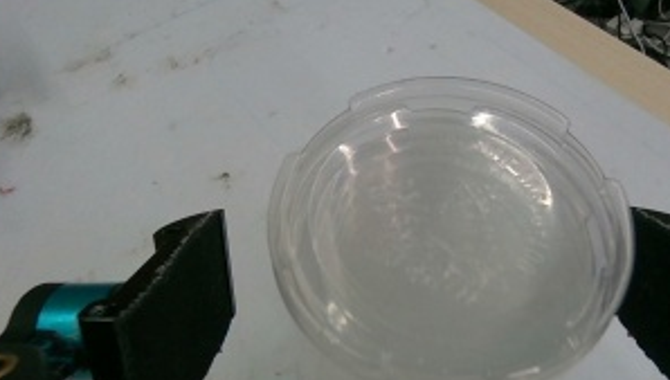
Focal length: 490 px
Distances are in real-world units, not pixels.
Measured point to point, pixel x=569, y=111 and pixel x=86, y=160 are 31.6 centimetres apart.
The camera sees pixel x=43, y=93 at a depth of 36.8 centimetres.
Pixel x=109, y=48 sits 39.2 centimetres from the camera.
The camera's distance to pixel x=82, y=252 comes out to 28.5 centimetres.
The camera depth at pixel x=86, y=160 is 32.6 centimetres.
